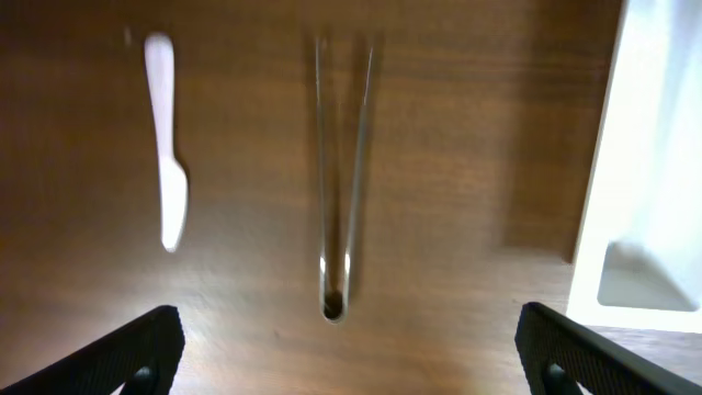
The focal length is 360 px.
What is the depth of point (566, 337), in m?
0.07
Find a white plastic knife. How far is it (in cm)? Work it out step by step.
Position in the image: (157, 45)
Opposite edges: (158, 33), (177, 245)
Size in pixels = sqrt((177 - 158)**2 + (245 - 33)**2) = 213 px
Real size ~ 17.6 cm
Distance = focal length * real size / size in pixels = 360 * 17.6 / 213 = 29.7 cm
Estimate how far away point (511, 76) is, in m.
0.27
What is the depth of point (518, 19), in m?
0.26
